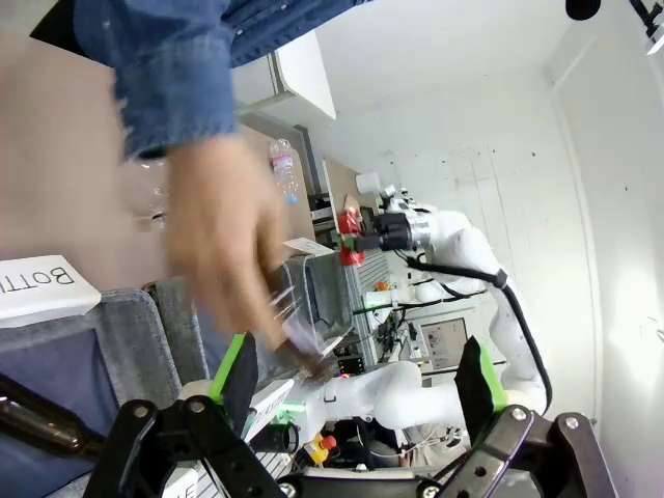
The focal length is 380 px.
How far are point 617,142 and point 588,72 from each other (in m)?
0.539

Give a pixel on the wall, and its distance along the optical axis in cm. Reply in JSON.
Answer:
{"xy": [457, 125], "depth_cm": 282.8}

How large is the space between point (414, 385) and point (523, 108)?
2.680 metres

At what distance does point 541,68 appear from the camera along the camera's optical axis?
2.500m

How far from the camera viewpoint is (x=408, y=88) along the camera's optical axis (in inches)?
109.41

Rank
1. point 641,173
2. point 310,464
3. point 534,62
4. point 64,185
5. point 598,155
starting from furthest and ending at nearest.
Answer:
point 534,62, point 598,155, point 641,173, point 310,464, point 64,185

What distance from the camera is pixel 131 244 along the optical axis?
48.4cm

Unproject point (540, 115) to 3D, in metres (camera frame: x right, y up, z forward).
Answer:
(1.682, 1.121, 2.585)

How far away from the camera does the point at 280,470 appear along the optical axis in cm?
93.4

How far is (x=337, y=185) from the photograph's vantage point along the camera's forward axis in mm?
2102

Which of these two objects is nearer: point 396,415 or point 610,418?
point 396,415

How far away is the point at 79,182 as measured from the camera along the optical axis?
408 millimetres

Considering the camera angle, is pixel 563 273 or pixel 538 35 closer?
pixel 538 35

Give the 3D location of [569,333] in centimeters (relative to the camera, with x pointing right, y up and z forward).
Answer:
(193.8, -64.8, 261.4)

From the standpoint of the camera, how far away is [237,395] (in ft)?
0.393

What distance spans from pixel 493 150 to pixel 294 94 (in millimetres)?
2088

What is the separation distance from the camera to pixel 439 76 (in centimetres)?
261.9

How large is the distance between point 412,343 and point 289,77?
6.144ft
